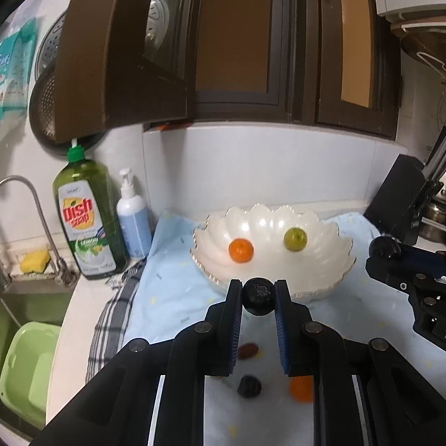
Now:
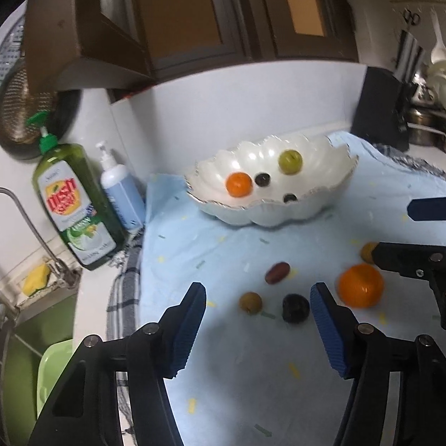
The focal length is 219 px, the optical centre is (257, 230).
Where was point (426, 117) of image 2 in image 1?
[442, 214]
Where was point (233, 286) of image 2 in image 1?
hidden
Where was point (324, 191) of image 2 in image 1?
[312, 291]
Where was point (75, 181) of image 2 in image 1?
[92, 203]
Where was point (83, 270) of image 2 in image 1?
[81, 276]
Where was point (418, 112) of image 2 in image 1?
[436, 207]
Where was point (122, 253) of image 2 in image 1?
[121, 276]
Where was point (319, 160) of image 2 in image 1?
[321, 246]
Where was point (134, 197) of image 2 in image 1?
[143, 230]
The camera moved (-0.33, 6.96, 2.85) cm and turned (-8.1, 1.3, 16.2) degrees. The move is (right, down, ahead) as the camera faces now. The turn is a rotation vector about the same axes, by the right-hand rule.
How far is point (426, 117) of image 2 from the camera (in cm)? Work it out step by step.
Match in image 1: (442, 214)
Lens distortion: too large to triangulate
Depth by eye ≈ 43.9 cm
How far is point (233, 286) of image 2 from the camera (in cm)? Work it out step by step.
Match in image 1: hidden, so can't triangulate
Depth by eye ≈ 23.8 cm
